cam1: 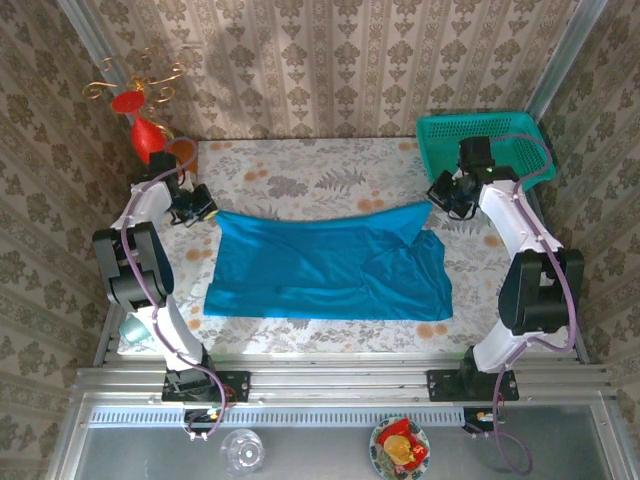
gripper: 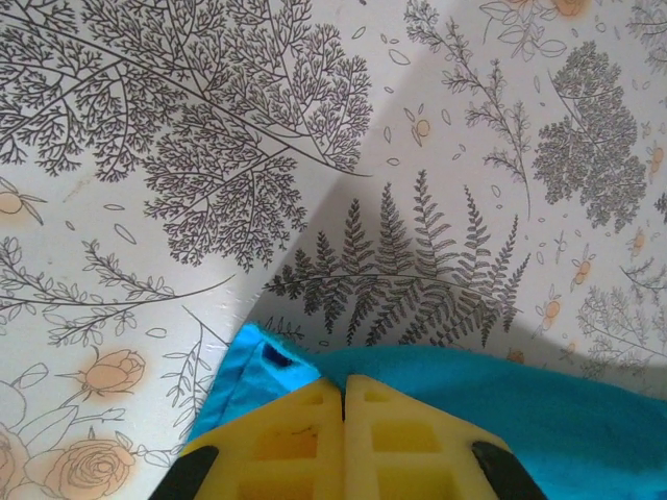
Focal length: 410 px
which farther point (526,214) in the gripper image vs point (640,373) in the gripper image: point (640,373) in the gripper image
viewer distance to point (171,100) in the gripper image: 13.7 centimeters
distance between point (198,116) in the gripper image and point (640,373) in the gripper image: 38.9 centimeters
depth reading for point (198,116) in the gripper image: 14.2 centimeters
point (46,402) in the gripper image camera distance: 14.0 centimeters
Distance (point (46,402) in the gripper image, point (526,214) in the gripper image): 23.9 centimeters
